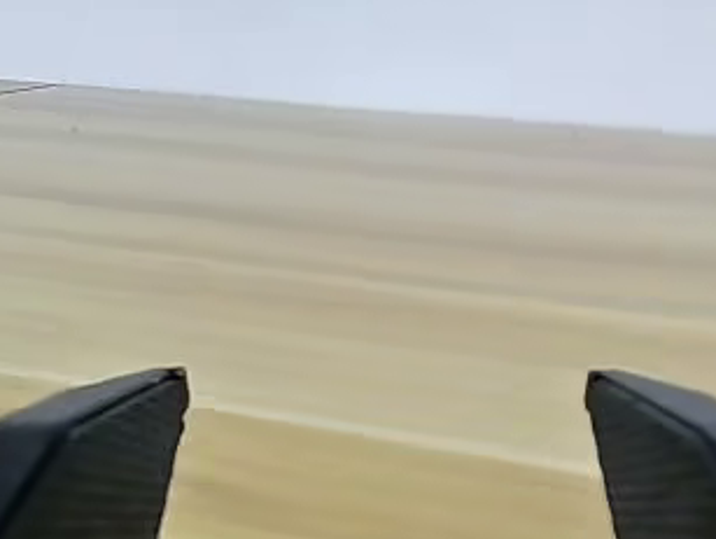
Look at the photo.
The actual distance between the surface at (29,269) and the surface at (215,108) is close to 0.32 meters.
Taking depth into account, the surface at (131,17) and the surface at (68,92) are 0.11 meters apart.
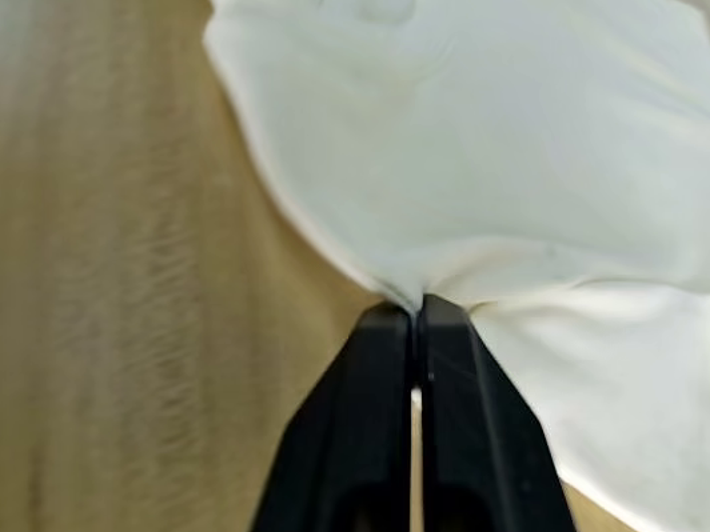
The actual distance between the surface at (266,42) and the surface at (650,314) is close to 0.19 meters.
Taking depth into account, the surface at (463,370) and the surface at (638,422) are 0.14 meters apart.
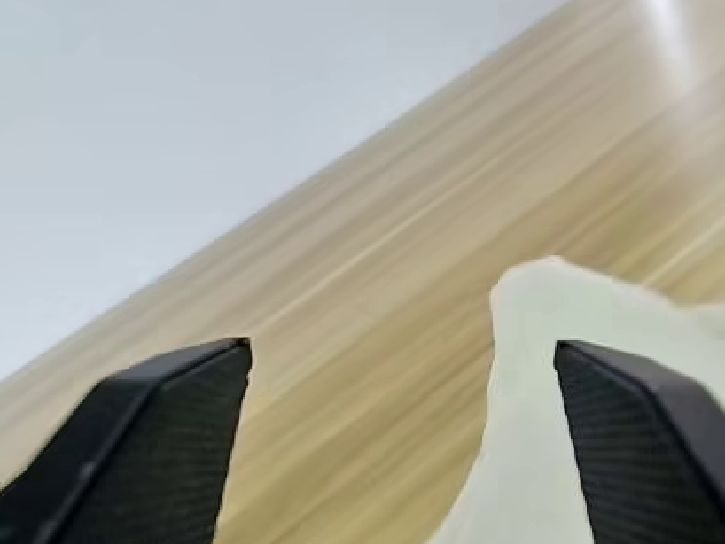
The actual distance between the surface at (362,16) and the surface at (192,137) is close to 0.25 meters.
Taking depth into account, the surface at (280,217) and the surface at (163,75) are 0.19 meters apart.
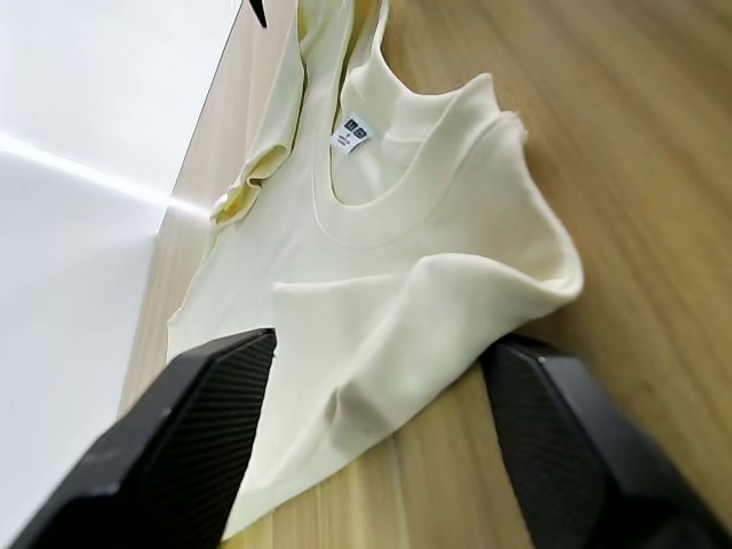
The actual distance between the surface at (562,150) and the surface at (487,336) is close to 0.06 meters.
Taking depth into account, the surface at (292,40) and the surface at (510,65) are 0.21 meters apart.
